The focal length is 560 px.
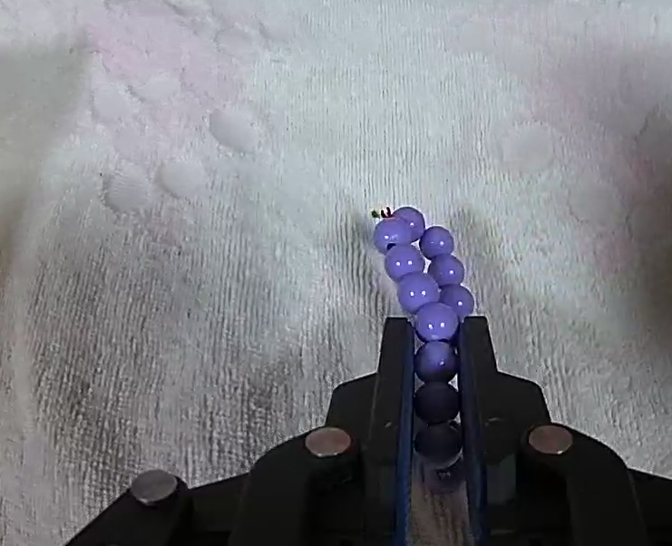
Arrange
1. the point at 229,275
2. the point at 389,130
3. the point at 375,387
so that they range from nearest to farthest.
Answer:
the point at 375,387 < the point at 229,275 < the point at 389,130

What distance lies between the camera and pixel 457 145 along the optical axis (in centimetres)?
17.2

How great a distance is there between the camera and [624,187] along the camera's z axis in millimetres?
159

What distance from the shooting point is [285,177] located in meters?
0.17

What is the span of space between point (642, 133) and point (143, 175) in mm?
169

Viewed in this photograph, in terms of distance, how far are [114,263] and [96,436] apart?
5.1 cm

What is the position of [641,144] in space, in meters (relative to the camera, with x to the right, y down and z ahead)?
(0.103, -0.042, 0.165)

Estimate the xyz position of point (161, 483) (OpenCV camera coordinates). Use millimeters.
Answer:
(-26, 32, 76)

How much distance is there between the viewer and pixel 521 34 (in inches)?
7.57

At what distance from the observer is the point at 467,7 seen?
20.2 centimetres

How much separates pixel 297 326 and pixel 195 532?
2.95 inches

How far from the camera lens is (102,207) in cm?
16.4

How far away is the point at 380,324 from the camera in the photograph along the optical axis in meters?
0.14

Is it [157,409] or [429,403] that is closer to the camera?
[429,403]

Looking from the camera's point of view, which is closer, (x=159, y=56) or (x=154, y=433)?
(x=154, y=433)

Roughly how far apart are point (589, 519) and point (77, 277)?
0.467 feet

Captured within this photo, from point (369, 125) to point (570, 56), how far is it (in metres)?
0.08

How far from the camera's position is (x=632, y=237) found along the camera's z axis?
149 millimetres

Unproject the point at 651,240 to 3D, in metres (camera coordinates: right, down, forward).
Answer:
(0.094, -0.007, 0.148)

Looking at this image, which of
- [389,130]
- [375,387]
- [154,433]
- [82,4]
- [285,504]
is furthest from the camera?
[82,4]

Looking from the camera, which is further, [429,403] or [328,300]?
[328,300]

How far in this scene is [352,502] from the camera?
3.03 inches

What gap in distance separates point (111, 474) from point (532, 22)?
0.21 meters
